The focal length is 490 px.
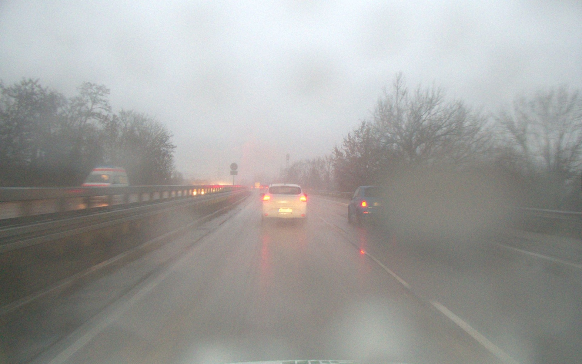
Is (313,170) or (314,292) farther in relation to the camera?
(313,170)

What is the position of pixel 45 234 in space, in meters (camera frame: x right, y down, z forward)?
(-3.97, 0.83, 7.76)

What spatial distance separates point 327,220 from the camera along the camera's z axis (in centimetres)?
1696

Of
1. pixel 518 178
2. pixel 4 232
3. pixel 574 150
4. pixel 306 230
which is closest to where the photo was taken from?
pixel 4 232

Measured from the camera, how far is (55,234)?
8021mm

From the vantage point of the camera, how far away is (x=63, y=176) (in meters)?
47.8

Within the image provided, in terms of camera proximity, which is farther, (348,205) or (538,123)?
(538,123)

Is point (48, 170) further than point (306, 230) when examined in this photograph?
Yes

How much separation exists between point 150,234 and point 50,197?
4958 mm

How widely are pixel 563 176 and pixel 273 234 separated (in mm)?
17165

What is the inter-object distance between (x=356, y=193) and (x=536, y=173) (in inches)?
636

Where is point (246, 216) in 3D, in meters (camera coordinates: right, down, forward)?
(-1.71, 1.23, 16.91)

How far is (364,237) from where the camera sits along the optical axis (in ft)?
58.9

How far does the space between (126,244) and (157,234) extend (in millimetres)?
2148

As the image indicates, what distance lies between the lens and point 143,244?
36.7 feet

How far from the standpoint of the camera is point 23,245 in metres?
6.98

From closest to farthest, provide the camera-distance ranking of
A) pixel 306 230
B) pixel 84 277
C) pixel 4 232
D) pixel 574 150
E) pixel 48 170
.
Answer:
pixel 4 232 < pixel 84 277 < pixel 306 230 < pixel 574 150 < pixel 48 170

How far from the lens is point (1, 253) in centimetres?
628

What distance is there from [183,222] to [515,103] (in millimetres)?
20083

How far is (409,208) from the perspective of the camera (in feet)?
59.0

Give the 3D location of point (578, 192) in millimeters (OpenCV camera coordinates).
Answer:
(15339, 681, 26568)

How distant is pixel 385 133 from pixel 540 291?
1130 cm

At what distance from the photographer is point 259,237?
16804mm
